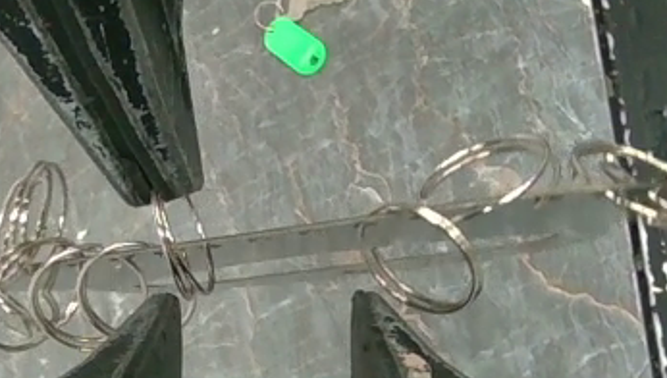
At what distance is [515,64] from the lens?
43.6 centimetres

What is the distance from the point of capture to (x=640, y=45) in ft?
1.35

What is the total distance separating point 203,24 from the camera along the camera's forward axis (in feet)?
1.77

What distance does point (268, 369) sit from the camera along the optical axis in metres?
0.45

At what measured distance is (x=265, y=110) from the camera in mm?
498

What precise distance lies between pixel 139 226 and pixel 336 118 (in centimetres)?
14.5

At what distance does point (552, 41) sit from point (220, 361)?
246 mm

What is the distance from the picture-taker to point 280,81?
49.9 centimetres

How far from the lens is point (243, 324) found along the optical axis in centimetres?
46.3

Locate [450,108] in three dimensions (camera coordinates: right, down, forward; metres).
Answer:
(0.060, -0.042, 0.445)

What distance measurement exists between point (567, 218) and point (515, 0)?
122 millimetres

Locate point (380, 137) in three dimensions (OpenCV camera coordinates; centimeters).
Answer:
(2.5, -2.8, 45.9)

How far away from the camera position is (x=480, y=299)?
409 mm

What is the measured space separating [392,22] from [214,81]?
0.12m

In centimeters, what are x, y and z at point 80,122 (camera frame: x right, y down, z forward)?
(-3.8, -1.0, 12.1)

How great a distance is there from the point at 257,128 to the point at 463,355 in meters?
0.18

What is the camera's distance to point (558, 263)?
1.307 ft

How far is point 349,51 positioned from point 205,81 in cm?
10.0
